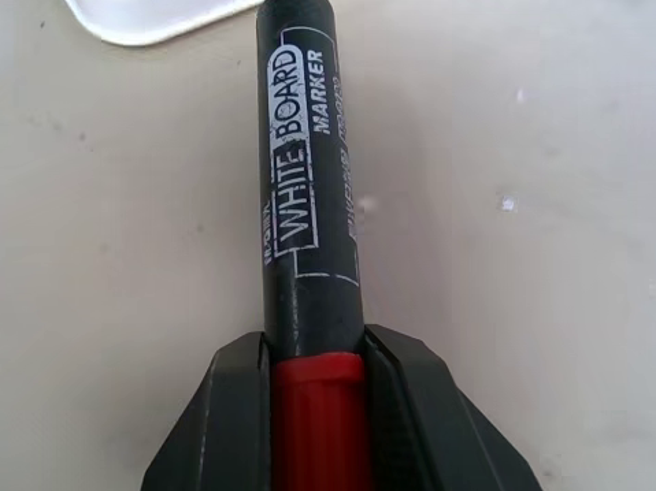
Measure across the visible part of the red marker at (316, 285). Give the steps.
True size ≈ 1.6 cm
Edge pixels: (265, 287), (358, 284)
Size in pixels = √((358 − 265)² + (287 − 284)²) = 93 px
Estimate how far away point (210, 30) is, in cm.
15.5
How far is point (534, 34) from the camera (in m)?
0.152
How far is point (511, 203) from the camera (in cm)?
12.6
